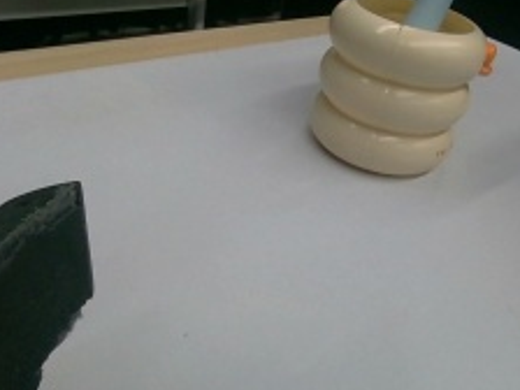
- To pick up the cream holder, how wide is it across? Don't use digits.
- ten centimetres
